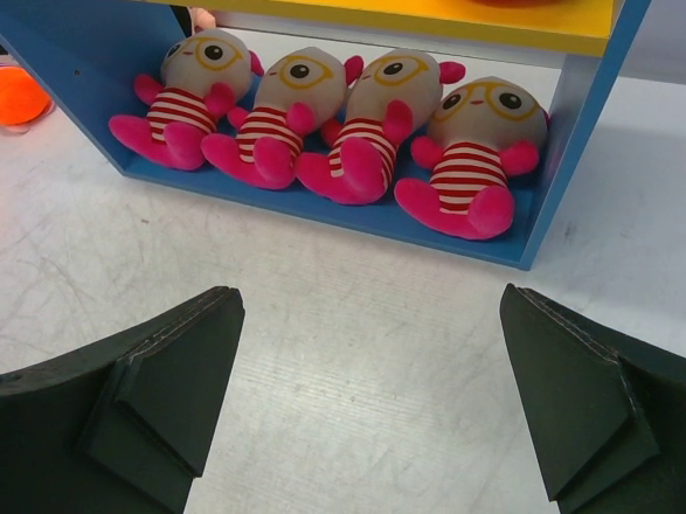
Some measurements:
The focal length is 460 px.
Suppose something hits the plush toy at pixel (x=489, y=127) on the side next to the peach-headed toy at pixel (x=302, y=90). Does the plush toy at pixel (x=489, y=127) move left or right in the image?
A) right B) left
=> A)
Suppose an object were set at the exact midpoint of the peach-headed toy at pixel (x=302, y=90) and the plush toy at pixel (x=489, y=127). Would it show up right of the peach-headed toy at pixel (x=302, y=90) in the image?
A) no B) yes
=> B)
